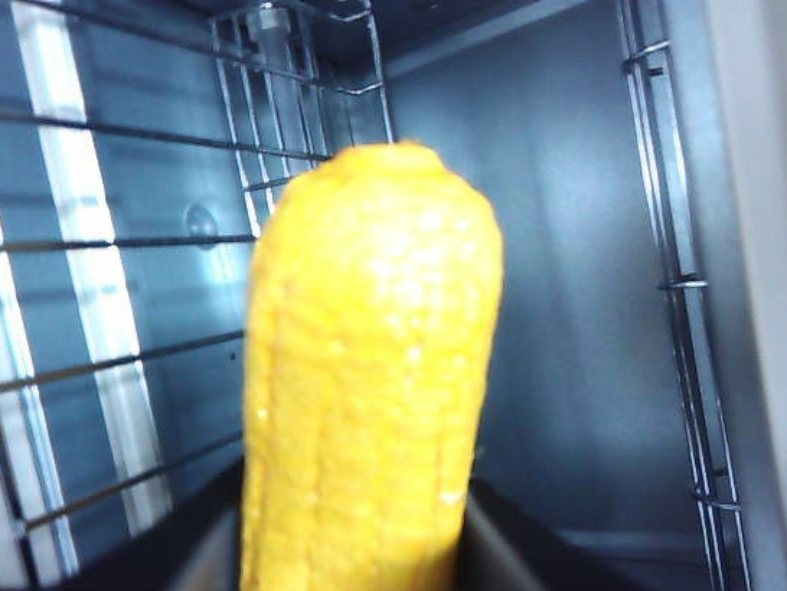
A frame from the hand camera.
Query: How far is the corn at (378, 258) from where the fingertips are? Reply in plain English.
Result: Distance is 5.6 cm.
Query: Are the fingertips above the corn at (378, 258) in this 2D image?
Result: No.
